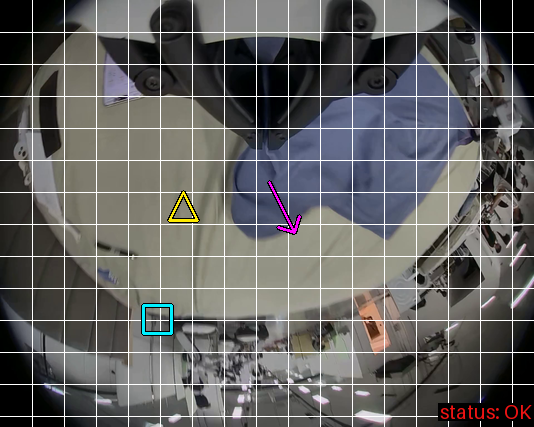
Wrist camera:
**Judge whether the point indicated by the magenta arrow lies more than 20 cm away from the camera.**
Yes.

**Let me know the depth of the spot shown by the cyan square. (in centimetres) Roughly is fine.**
Roughly 221 cm.

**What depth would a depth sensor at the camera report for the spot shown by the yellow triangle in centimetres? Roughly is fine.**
Roughly 23 cm.

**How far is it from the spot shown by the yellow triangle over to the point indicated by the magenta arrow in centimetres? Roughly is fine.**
Roughly 21 cm.

